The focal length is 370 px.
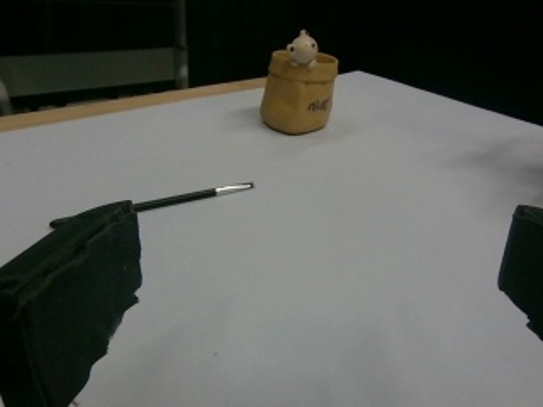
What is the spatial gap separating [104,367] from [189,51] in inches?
84.61

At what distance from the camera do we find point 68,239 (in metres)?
0.070

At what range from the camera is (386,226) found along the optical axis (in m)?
0.282

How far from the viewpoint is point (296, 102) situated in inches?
15.55

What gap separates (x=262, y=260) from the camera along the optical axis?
238 millimetres

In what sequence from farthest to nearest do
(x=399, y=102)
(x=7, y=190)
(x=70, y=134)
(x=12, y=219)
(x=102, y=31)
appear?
(x=102, y=31) → (x=399, y=102) → (x=70, y=134) → (x=7, y=190) → (x=12, y=219)

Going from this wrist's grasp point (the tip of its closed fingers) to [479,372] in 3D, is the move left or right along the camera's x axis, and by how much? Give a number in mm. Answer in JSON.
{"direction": "right", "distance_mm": 92}

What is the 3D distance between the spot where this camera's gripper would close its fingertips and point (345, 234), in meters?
0.162

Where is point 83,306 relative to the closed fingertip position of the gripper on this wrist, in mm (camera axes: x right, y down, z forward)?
(-48, 11, -44)

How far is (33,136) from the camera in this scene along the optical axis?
35.4cm

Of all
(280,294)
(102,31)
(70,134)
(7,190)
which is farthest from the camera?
(102,31)

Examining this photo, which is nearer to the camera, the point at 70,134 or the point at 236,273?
the point at 236,273

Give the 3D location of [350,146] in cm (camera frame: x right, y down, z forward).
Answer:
(8.7, -6.3, 40.5)

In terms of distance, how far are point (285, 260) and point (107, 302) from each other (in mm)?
170

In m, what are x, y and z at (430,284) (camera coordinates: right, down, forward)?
(0.102, 0.052, 0.232)

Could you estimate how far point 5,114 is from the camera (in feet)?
4.759

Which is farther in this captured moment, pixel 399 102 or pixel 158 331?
pixel 399 102

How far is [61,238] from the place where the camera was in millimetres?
72

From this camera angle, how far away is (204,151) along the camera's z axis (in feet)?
1.186

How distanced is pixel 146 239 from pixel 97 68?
1.656 m

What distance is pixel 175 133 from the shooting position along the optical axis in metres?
0.391

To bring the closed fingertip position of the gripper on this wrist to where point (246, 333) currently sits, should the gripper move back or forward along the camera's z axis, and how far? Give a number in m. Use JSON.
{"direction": "forward", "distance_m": 0.077}

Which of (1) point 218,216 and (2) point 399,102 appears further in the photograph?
(2) point 399,102

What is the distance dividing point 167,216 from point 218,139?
5.58 inches

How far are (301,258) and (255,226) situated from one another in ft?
0.146

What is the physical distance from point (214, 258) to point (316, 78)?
241mm

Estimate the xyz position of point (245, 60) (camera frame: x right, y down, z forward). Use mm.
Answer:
(-161, -886, 2280)
